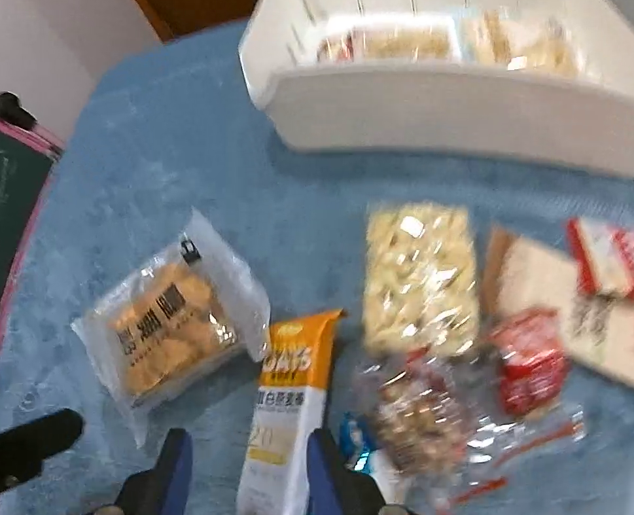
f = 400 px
Distance from camera to point [192, 232]: does it exceed 10 cm? Return a boolean.
True
Tell me the distance from the viewpoint to point [310, 334]. A rough figure will do. Answer in a sentence.
Point [310, 334] sits about 20 cm away.
How far off is the orange oat bar at [287, 415] from whoever took this picture? A rough figure will do. Tell me briefly.
18 cm, roughly.
Tell me the distance between the camera and point [142, 411]. A rough figure will do. Tell me briefly.
Somewhere near 21 cm.
Tell me the distance between the camera and point [566, 241]. A rough figure will do. Tell me briefly.
Maybe 23 cm.
